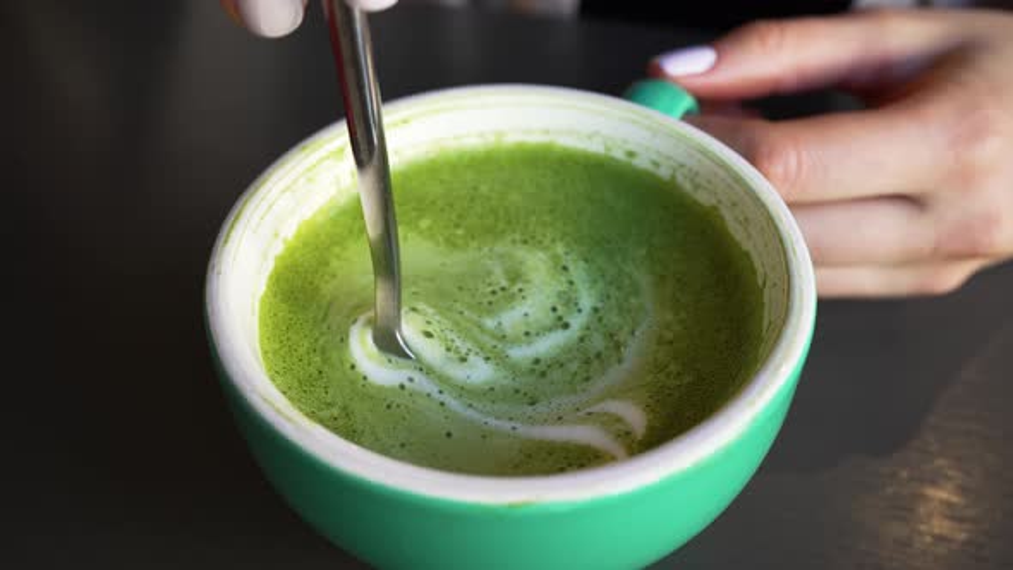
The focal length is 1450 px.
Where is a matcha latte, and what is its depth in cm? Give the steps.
Pixel: (517, 315)
Edges: (260, 332), (761, 301)
Size in the image = √((761 - 260)² + (332 - 301)²) = 502 px
Physical size ≈ 9.7 cm
Distance = focal length × physical size / size in the image = 1450 × 9.7 / 502 = 28.0 cm
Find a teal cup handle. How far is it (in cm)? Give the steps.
Pixel: (663, 97)
Edges: (629, 88), (699, 109)
Size in the image = √((699 - 629)² + (109 - 88)²) = 73 px
Physical size ≈ 1.5 cm
Distance = focal length × physical size / size in the image = 1450 × 1.5 / 73 = 29.8 cm
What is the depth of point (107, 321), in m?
0.319
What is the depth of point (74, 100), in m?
0.393
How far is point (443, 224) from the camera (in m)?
0.302
